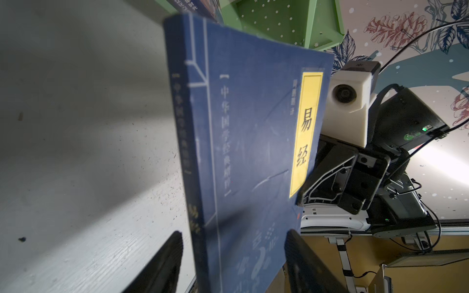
The forward distance from the fingertips along the gripper's pointing direction to the book @ (250, 86) is 0.6 inches.
To center the book @ (250, 86) on the tool axis, the gripper moves 0.3 inches right and 3.0 inches up.
